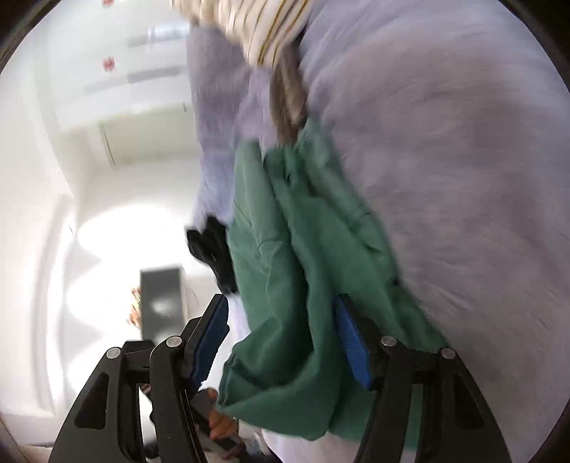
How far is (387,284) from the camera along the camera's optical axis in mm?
106

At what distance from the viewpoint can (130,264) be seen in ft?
5.661

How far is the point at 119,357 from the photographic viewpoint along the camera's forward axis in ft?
0.200

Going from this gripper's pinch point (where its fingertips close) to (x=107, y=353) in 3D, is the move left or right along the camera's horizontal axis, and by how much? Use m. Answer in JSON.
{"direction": "left", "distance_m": 0.073}

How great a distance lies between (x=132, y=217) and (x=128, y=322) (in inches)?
45.58

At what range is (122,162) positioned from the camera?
7.697 feet

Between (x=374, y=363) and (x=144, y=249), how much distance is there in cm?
223.2

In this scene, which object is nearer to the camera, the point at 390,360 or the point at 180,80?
the point at 390,360

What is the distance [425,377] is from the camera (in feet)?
0.193

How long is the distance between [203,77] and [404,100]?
0.555 metres

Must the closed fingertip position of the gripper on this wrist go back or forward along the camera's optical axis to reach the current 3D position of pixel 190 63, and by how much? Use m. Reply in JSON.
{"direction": "forward", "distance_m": 0.286}

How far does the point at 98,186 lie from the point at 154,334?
2.187 m

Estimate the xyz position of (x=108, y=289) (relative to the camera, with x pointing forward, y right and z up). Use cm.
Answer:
(153.2, -158.3, -44.2)

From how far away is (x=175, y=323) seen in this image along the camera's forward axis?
1.516 m

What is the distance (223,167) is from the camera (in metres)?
0.627

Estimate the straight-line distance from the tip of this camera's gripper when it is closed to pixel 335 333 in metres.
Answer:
0.038

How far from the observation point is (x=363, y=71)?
90mm

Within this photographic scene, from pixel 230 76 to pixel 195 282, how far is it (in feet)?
5.579

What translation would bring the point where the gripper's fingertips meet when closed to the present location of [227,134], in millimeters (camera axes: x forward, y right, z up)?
(401, -145, 322)

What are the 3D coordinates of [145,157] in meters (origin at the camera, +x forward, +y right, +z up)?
(2.437, -1.849, 1.137)

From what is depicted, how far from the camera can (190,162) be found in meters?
2.625

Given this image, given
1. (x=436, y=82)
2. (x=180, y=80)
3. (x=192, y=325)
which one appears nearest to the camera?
(x=436, y=82)

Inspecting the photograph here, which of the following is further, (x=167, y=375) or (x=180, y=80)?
(x=180, y=80)

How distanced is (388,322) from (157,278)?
6.432 feet

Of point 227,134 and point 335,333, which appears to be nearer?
point 335,333

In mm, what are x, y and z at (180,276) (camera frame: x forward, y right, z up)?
(1732, -861, -305)

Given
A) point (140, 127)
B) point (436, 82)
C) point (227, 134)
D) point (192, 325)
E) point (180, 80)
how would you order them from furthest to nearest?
1. point (140, 127)
2. point (180, 80)
3. point (227, 134)
4. point (192, 325)
5. point (436, 82)
